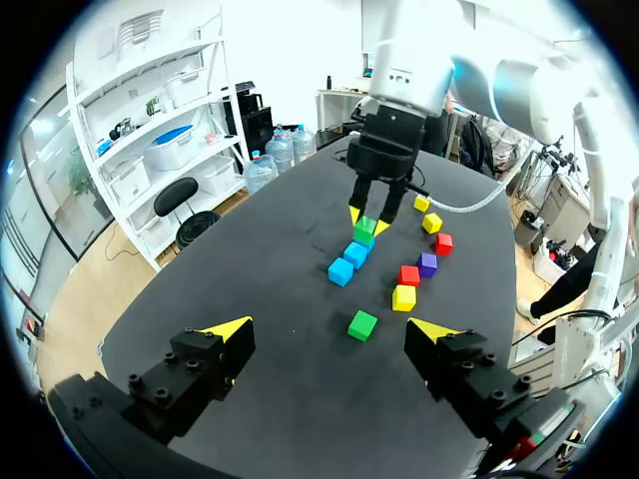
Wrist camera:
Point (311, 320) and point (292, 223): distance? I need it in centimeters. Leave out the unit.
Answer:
22.4
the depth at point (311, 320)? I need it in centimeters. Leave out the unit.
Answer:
30.4
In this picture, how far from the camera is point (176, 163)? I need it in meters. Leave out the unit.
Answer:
1.051
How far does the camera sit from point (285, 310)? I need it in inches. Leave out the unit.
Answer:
12.4
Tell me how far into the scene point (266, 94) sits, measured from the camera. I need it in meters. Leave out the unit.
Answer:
1.822
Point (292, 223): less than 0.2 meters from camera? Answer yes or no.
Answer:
No.
